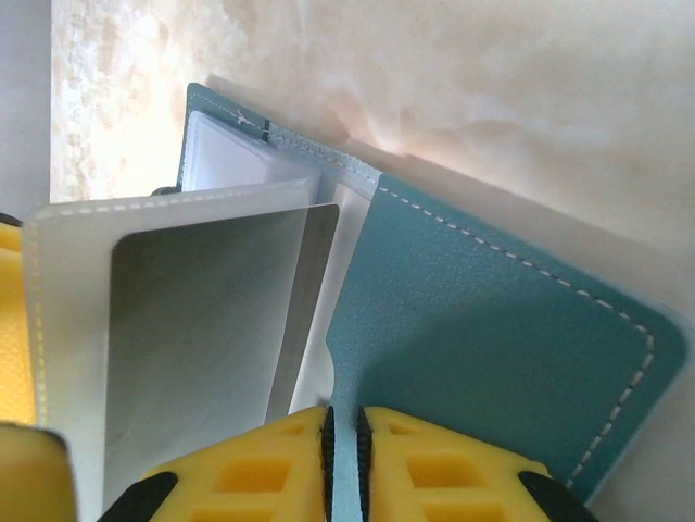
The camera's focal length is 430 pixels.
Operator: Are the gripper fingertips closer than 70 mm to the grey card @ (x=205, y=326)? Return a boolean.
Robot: true
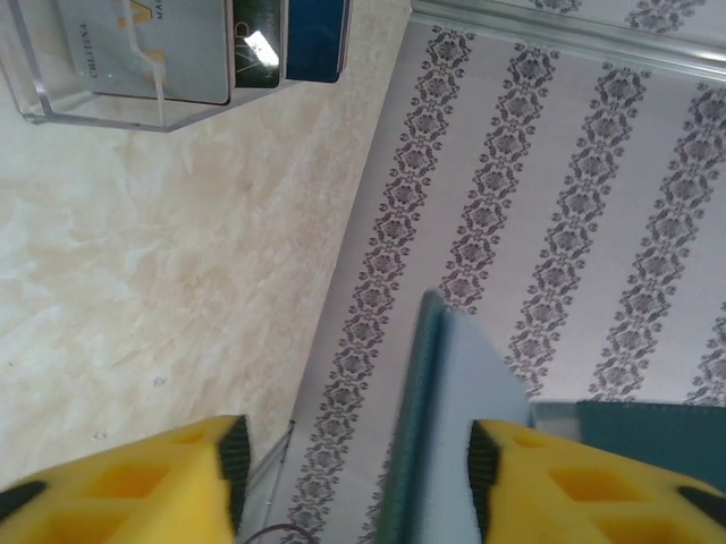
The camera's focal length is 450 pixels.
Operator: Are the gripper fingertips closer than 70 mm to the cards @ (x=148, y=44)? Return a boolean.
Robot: false
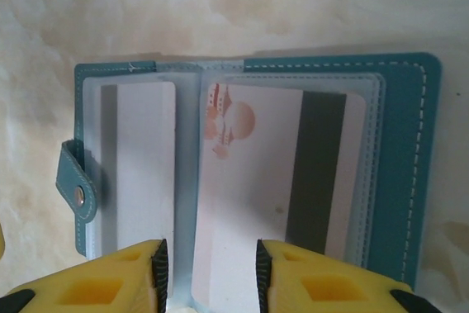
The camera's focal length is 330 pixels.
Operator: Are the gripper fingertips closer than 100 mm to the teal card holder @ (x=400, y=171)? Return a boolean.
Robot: true
